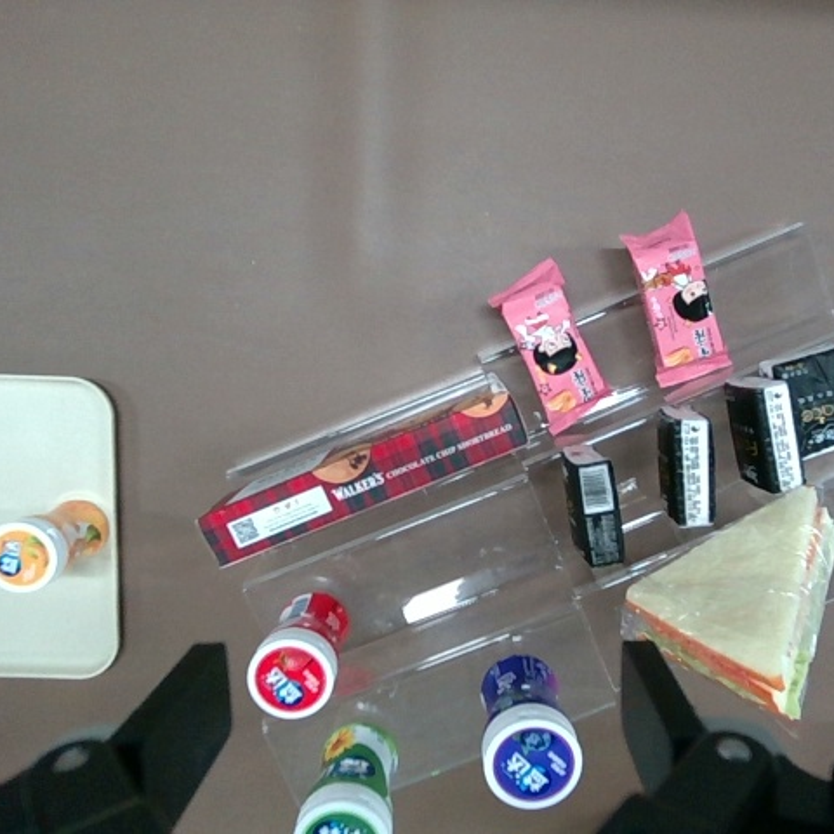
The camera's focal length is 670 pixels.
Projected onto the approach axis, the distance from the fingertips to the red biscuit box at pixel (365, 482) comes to 31 centimeters.
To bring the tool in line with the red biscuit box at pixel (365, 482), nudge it left.
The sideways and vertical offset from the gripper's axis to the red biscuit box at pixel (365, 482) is 7 centimeters to the left and 3 centimeters down.
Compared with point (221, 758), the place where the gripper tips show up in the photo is higher.
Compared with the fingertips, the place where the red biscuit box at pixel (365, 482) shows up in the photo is higher.
